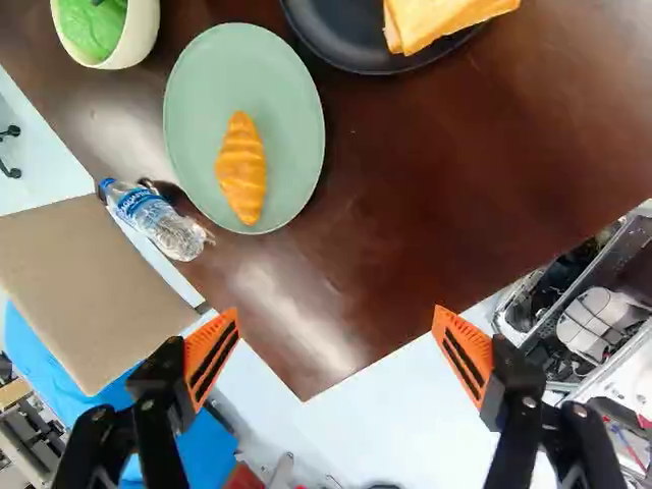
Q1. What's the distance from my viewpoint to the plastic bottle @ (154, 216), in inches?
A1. 15.0 inches

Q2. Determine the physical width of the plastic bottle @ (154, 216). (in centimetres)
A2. 6.3 centimetres

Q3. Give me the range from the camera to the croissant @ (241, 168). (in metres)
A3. 0.311 metres

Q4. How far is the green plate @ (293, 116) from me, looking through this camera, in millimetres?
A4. 306 millimetres

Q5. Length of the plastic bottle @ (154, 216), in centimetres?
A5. 20.5 centimetres

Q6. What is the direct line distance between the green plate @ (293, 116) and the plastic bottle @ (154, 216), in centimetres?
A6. 26.9 centimetres

